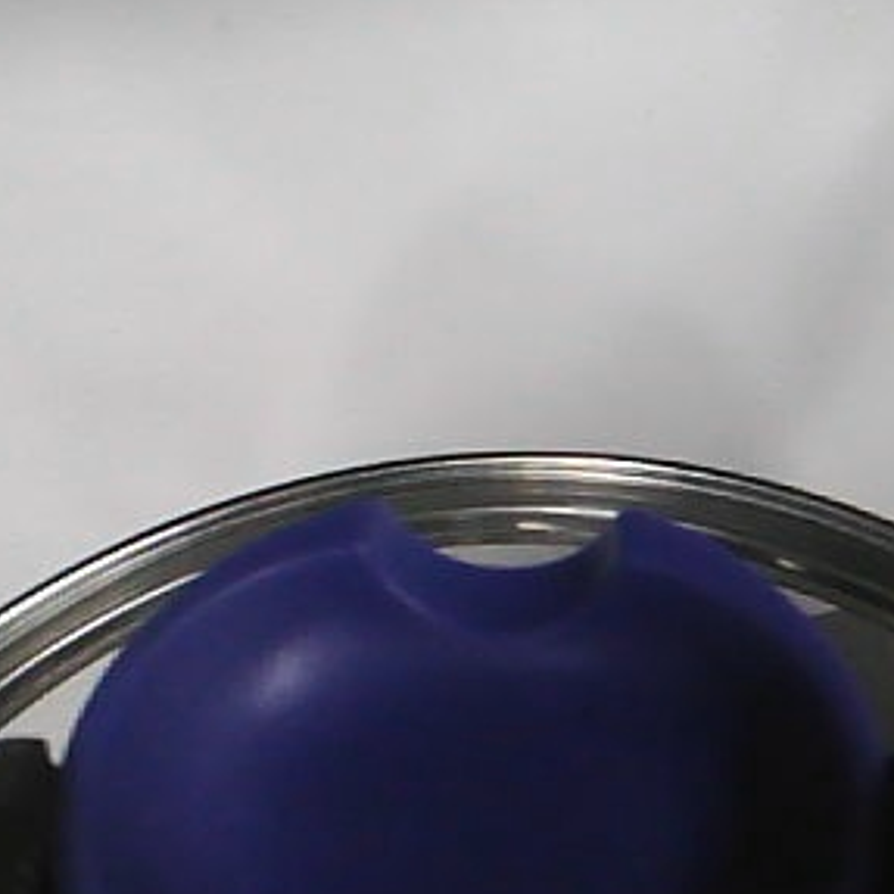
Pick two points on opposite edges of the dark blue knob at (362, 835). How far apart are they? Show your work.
Physical span ≈ 5.5 cm
Edges: (63, 825), (873, 854)
Apparent span = √((873 - 63)² + (854 - 825)²) = 811 px
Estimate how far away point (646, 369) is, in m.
0.430
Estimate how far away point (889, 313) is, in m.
0.451
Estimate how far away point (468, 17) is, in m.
0.349
